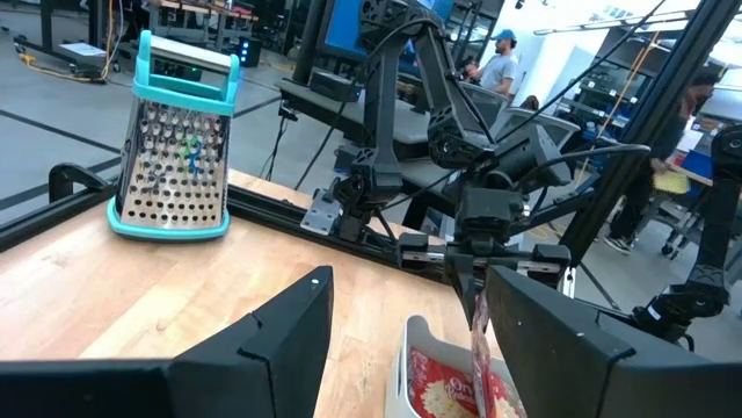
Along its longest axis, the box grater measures 25 cm.
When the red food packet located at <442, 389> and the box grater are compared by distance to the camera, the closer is the red food packet.
